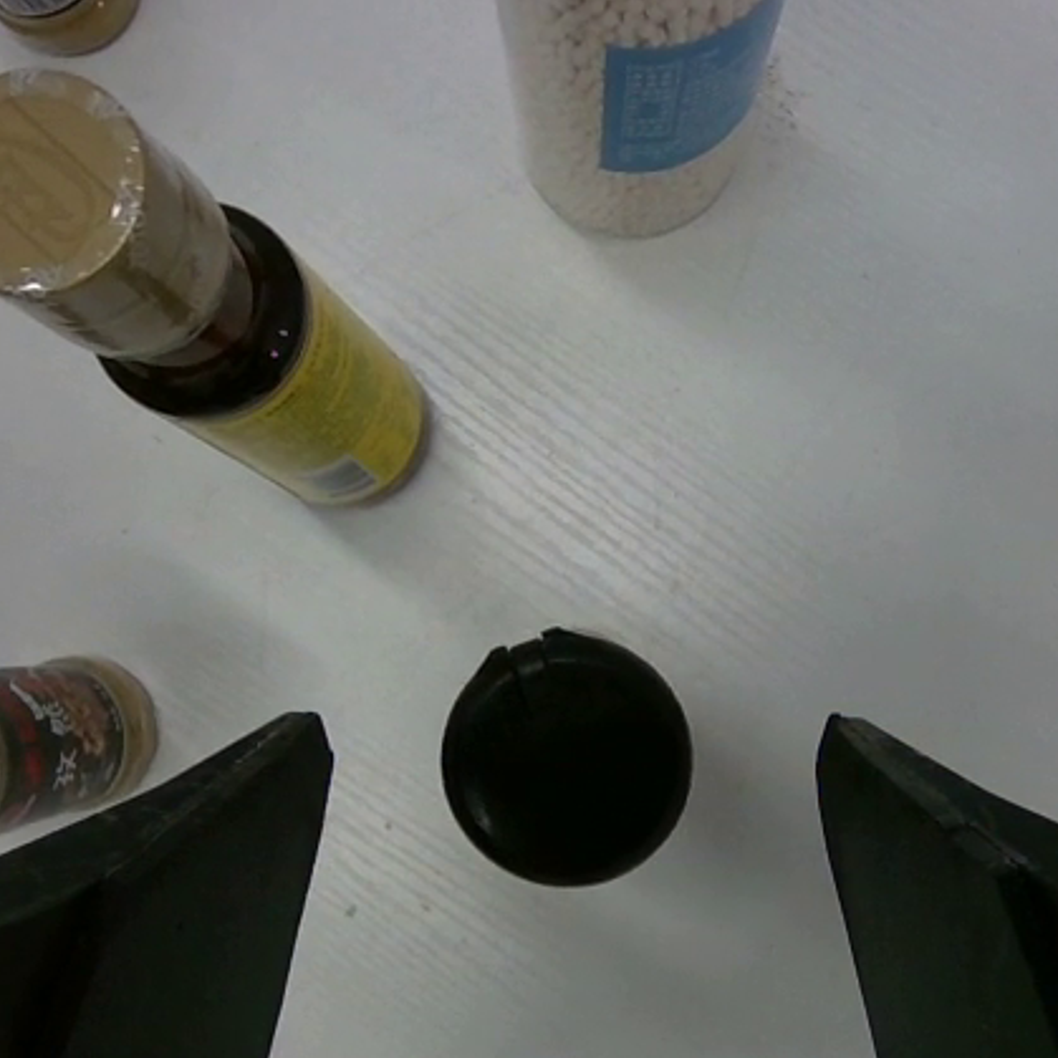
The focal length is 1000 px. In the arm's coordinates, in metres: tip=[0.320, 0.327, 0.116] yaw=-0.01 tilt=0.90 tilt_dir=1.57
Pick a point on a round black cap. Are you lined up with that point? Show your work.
Round black cap: pixel (566, 751)
Going straight down, the gripper lands at: (569, 730)
Error right in the image ≈ 0.000 m
Error up in the image ≈ -0.004 m
Image right, in the arm's axes = (cos(yaw), sin(yaw)) = (cos(-0.01), sin(-0.01)) = (1.000, -0.010)
Image up, in the arm's axes = (-sin(yaw), cos(yaw)) = (0.010, 1.000)
Move = error right × image right + error up × image up = 0.000 × (1.000, -0.010) + (-0.004) × (0.010, 1.000) = (0.000, -0.004) m
New position = tip + move = (0.320, 0.327) + (0.000, -0.004) = (0.320, 0.323) m
Length of the move = √(0.000² + (-0.004)²) = 0.004 m
Lined up (within 0.02 m)? 0.004 < 0.02, so yes
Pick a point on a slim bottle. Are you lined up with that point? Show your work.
Slim bottle: pixel (56, 203)
Going straight down, the gripper lands at: (569, 730)
Error right in the image ≈ -0.058 m
Error up in the image ≈ 0.065 m
Image right, in the arm's axes = (cos(yaw), sin(yaw)) = (cos(-0.01), sin(-0.01)) = (1.000, -0.010)
Image up, in the arm's axes = (-sin(yaw), cos(yaw)) = (0.010, 1.000)
Move = error right × image right + error up × image up = -0.058 × (1.000, -0.010) + 0.065 × (0.010, 1.000) = (-0.057, 0.066) m
New position = tip + move = (0.320, 0.327) + (-0.057, 0.066) = (0.263, 0.393) m
Length of the move = √((-0.057)² + 0.066²) = 0.087 m
Lined up (within 0.02 m)? 0.087 ≥ 0.02, so no
